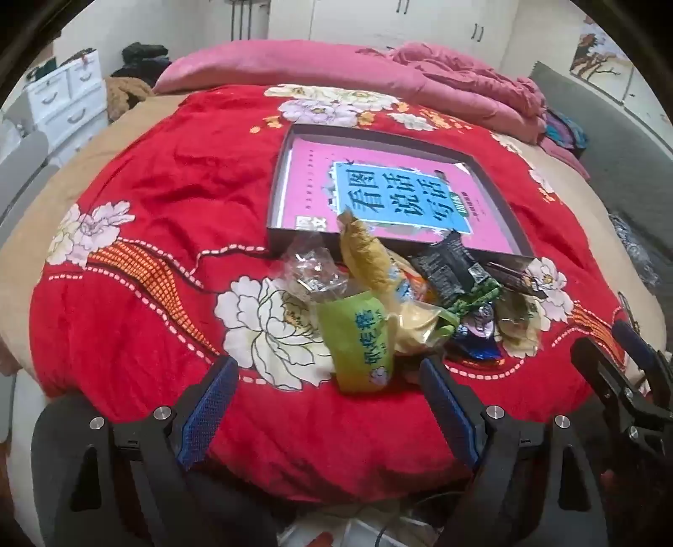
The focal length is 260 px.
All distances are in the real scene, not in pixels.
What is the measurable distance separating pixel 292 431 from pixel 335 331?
77mm

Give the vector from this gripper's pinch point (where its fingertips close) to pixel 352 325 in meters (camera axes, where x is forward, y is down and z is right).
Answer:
(0.020, -0.013, 0.013)

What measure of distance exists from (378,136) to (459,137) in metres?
0.221

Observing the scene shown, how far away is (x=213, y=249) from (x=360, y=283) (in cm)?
12.5

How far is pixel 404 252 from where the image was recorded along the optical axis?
22.5 centimetres

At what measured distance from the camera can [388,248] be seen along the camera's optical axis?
0.219 m

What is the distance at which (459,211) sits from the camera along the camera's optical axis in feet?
0.995

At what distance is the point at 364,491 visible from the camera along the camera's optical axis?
16.3 cm

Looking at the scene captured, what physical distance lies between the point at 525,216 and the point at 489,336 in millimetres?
284

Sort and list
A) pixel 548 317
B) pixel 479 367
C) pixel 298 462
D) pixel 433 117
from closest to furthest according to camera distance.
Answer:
1. pixel 298 462
2. pixel 479 367
3. pixel 548 317
4. pixel 433 117

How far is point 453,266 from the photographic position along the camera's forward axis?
0.184m

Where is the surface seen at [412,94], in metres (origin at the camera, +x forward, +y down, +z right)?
(0.561, -0.554, 0.232)

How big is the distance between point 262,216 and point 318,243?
0.290 feet

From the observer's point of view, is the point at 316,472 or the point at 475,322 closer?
the point at 316,472

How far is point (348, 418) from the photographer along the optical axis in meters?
0.166

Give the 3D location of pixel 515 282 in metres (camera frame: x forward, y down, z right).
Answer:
(0.193, -0.005, 0.167)

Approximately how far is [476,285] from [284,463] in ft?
0.630

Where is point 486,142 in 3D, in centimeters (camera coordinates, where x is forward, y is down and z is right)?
(45.7, -34.2, 36.4)

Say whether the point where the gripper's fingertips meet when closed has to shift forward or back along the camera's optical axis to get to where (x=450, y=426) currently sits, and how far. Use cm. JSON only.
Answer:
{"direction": "back", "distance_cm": 5.4}

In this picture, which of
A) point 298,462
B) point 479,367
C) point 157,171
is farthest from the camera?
point 157,171

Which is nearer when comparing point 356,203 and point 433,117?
point 356,203

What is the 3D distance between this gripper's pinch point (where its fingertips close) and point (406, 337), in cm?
5.0

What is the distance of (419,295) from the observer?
0.195 meters

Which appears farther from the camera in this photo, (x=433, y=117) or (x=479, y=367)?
(x=433, y=117)

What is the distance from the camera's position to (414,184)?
12.47 inches

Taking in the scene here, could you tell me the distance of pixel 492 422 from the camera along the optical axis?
2.52 inches

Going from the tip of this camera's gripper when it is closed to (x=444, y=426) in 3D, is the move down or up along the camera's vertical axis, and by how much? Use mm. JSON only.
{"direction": "down", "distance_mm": 17}
